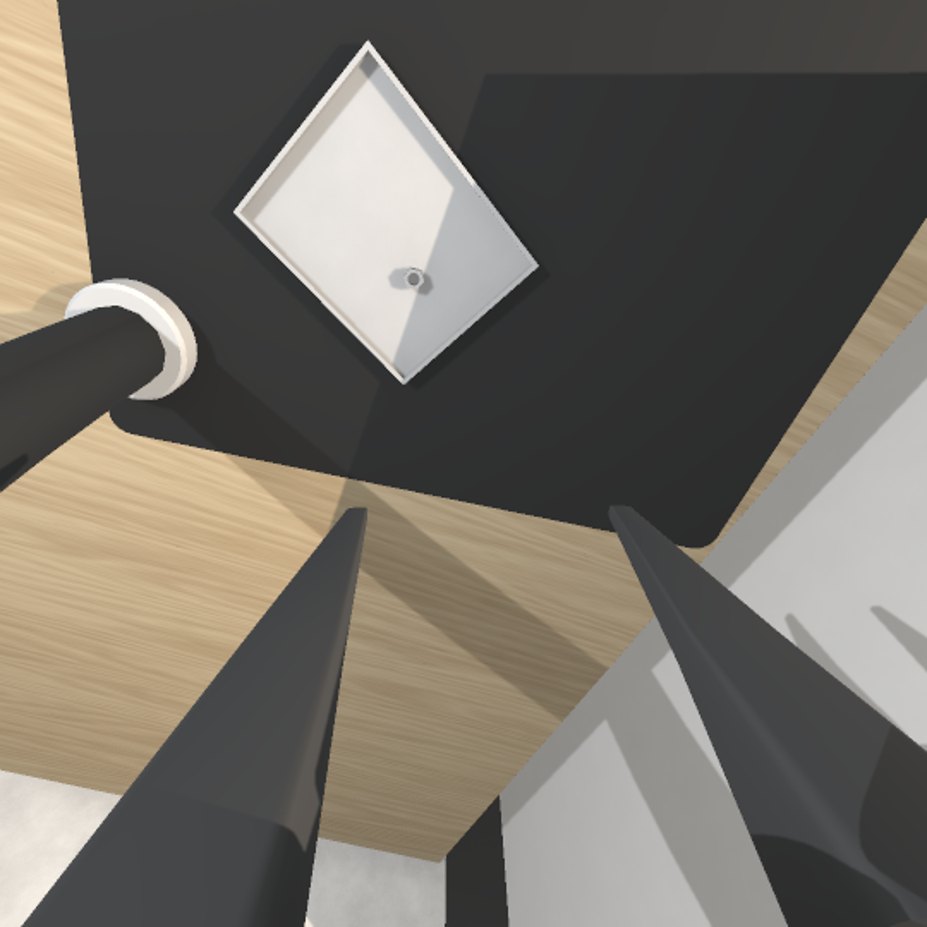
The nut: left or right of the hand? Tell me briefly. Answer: From what I can see, left.
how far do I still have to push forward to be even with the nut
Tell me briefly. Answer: It's 25.4 cm.
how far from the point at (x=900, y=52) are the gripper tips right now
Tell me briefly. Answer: 38.9 cm in a straight line.
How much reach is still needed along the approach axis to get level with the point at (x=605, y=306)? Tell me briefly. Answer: About 25.7 cm along the axis.
